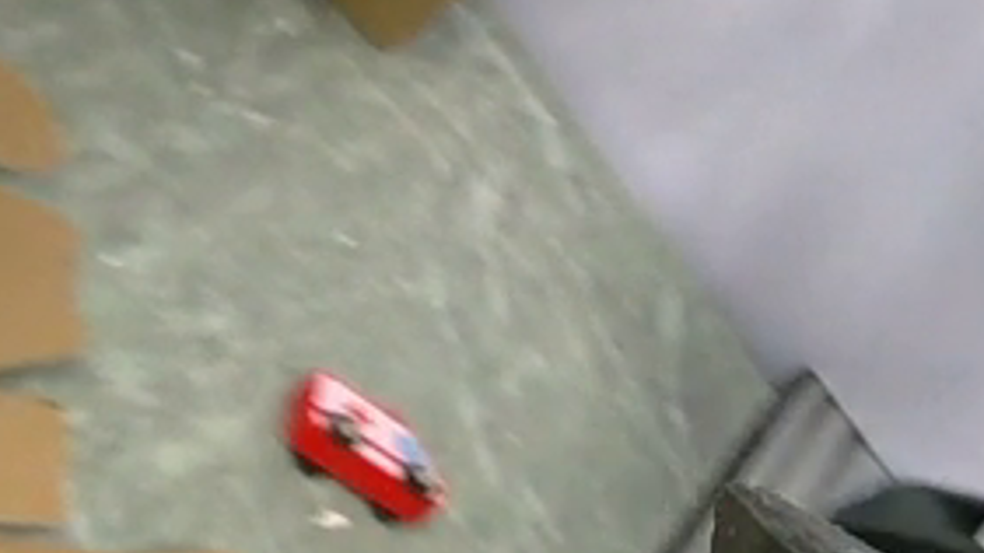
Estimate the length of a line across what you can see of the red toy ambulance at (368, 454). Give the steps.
Actual size ≈ 7.4 cm
Edge pixels: (293, 407), (444, 502)
Size in pixels = sqrt((444 - 293)^2 + (502 - 407)^2) = 178 px
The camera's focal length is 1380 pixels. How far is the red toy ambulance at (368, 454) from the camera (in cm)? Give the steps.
Distance = focal length * actual size / size in pixels = 1380 * 7.4 / 178 = 57.4 cm
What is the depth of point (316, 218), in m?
0.626
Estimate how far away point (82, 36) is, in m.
0.581
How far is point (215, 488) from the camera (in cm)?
51.3
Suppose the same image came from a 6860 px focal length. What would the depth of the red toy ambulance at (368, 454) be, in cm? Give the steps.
Distance = focal length * actual size / size in pixels = 6860 * 7.4 / 178 = 285.2 cm
